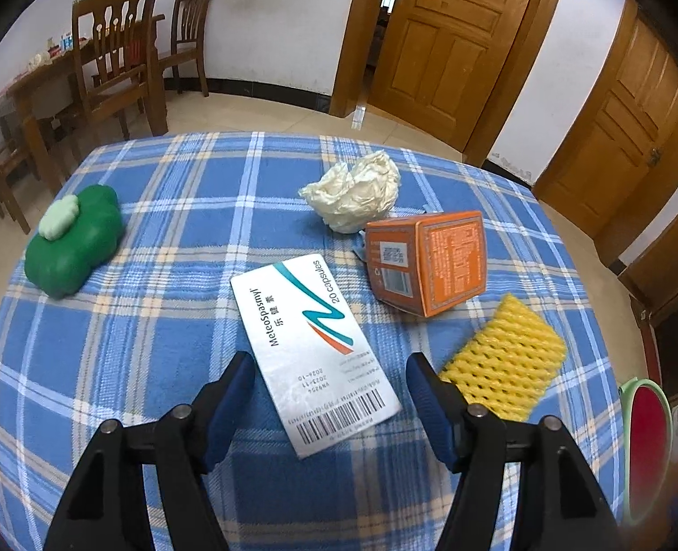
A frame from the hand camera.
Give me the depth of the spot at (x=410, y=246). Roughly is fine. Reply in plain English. Measured from the camera, the spot at (x=410, y=246) is 0.12 m away.
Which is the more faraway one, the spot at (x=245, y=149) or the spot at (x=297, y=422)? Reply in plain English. In this photo, of the spot at (x=245, y=149) and the spot at (x=297, y=422), the more distant one is the spot at (x=245, y=149).
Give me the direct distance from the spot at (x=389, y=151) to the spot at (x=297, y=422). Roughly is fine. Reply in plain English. Going straight from the spot at (x=389, y=151) to the spot at (x=297, y=422) covers 0.26 m.
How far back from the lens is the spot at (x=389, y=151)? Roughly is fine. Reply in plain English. From where the picture was taken, the spot at (x=389, y=151) is about 0.26 m away.
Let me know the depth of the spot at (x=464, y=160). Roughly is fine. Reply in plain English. From the lens, the spot at (x=464, y=160) is about 1.48 m away.
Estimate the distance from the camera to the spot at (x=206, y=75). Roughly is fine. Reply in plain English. The spot at (x=206, y=75) appears at a camera distance of 1.48 m.
